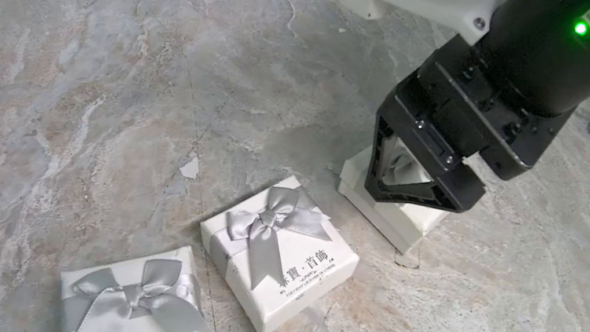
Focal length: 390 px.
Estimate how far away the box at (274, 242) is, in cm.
24.0
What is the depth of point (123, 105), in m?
0.349
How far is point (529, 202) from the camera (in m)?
0.334
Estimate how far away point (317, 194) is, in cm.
31.6
